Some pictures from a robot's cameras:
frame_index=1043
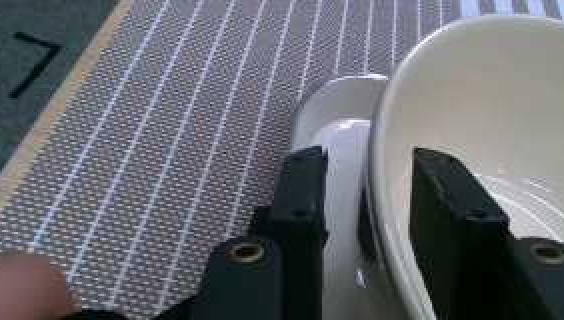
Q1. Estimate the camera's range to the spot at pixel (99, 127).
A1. Roughly 15.3cm

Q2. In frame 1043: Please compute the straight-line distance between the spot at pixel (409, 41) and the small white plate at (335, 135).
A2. Roughly 7.7cm

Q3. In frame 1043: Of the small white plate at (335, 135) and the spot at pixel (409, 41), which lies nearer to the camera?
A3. The small white plate at (335, 135)

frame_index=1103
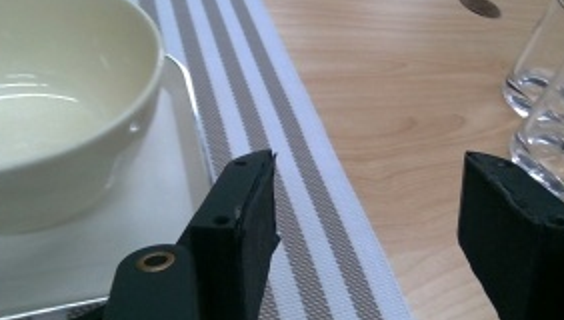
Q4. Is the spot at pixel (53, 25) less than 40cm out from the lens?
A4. Yes

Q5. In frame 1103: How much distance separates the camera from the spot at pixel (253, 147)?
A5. Roughly 24.7cm

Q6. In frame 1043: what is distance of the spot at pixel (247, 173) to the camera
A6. Roughly 15.2cm

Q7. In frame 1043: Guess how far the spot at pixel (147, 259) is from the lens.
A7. Roughly 13.1cm

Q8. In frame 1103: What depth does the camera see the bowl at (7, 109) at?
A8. Roughly 23.2cm

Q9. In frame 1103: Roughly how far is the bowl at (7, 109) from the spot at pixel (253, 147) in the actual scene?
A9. Roughly 12.3cm

